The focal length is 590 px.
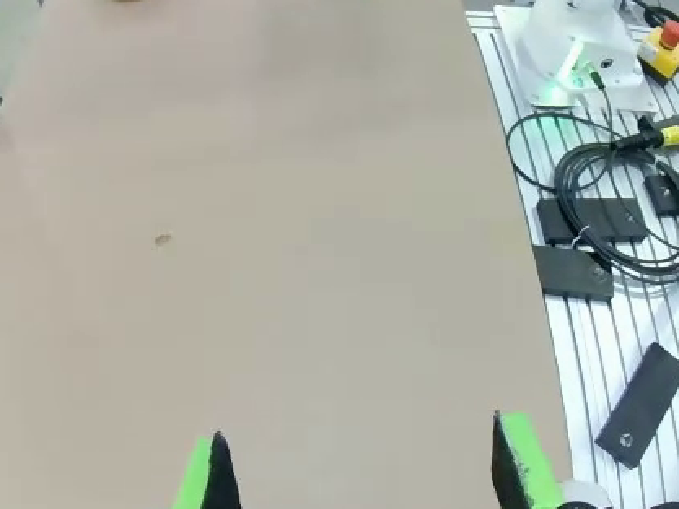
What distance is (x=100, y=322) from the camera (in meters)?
0.51

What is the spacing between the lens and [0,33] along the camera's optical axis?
205.7 centimetres

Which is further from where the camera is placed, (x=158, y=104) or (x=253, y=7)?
(x=253, y=7)

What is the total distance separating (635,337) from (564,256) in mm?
138

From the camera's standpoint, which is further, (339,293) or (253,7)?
(253,7)

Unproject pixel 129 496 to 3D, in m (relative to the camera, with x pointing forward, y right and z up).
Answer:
(0.431, -0.170, -0.198)

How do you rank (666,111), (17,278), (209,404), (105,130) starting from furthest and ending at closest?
(666,111), (105,130), (17,278), (209,404)

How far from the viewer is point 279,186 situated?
580 mm

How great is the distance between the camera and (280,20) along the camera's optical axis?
70.9 centimetres

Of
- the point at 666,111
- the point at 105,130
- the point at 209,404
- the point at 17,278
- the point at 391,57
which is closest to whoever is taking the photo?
the point at 209,404

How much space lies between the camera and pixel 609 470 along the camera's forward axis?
586mm

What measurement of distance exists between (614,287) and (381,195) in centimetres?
33.6

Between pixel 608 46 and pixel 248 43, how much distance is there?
530mm

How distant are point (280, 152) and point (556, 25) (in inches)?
18.67

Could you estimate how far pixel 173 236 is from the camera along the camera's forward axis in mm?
550

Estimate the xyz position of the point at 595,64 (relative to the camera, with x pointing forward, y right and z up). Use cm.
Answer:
(81.1, 39.1, 29.1)

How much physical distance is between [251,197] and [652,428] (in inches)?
20.22

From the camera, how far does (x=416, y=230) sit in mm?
559

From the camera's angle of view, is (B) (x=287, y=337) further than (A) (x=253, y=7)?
No

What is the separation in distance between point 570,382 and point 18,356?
1.939ft

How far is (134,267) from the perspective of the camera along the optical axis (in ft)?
1.75

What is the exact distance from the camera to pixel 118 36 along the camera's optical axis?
0.70 m

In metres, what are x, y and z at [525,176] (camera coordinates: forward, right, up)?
(0.775, 0.254, 0.107)
